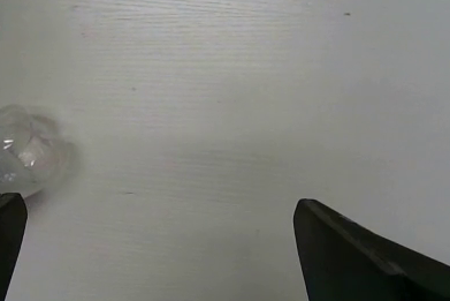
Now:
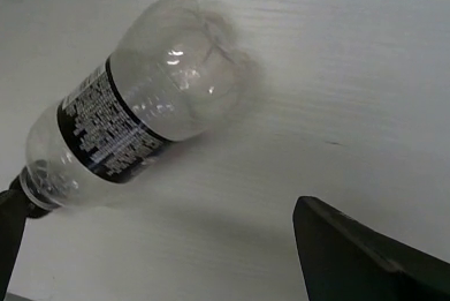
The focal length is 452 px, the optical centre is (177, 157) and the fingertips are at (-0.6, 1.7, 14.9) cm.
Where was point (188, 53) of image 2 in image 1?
[16, 140]
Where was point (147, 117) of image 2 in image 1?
out of view
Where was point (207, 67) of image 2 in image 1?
[30, 149]
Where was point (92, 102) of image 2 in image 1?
out of view
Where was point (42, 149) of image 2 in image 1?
out of view
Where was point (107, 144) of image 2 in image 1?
out of view
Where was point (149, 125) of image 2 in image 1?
out of view
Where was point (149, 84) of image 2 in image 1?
out of view
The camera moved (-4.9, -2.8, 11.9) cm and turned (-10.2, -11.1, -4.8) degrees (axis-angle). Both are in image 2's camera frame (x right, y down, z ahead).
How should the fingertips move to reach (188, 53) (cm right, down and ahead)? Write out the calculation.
In image 1: (16, 140)
Lens distortion: small
Without the rotation = (16, 140) rotated by (10.2, 11.1, 4.8) degrees = (112, 51)
Parallax in x = 112 - 188 = -76 px
Pixels from centre = 112 - 177 = -65 px
Depth = (focal length × move right - pixels from centre × move ahead) / parallax = (452 × (-4.9) - (-65) × 11.9) / (-76) = (-2214.8 - (-773.5)) / (-76) = -1441.3 / (-76) = 19.0 cm
Right of the camera = (x - centre x) × depth / focal length = (188 - 177) × 19.0 / 452 = 0.5 cm
Down from the camera = (y - centre y) × depth / focal length = (53 - 157) × 19.0 / 452 = -4.4 cm
Offset = (right, down, depth) - fingertips = (0.5, -4.4, 19.0) - (-0.6, 1.7, 14.9) = (1.1, -6.1, 4.1) cm
Would the fingertips close on that exact spot? no
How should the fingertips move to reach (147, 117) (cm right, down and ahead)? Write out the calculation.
In image 1: out of view, so can't triangulate
Depth by eye ≈ 20.1 cm
Right of the camera = (x - centre x) × depth / focal length = (147 - 177) × 20.1 / 452 = -1.3 cm
Down from the camera = (y - centre y) × depth / focal length = (117 - 157) × 20.1 / 452 = -1.8 cm
Offset = (right, down, depth) - fingertips = (-1.3, -1.8, 20.1) - (-0.6, 1.7, 14.9) = (-0.7, -3.5, 5.2) cm
Would the fingertips close on that exact spot? no
